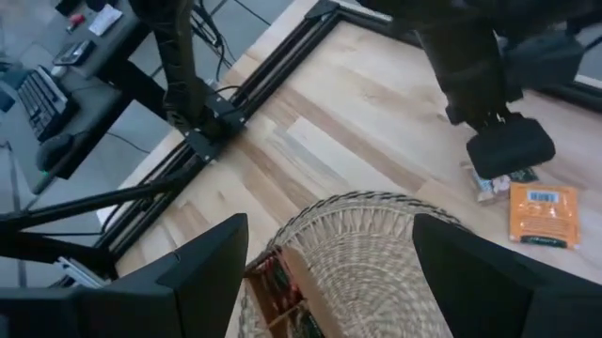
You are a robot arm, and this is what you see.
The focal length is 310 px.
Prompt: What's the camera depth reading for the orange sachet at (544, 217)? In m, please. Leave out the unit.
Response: 0.362

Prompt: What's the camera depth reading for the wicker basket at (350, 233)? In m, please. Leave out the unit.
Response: 0.456

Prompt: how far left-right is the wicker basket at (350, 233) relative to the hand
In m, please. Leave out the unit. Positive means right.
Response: 0.061

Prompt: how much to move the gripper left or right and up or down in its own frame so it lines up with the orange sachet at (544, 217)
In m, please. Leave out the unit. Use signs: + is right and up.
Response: [0.280, -0.123]

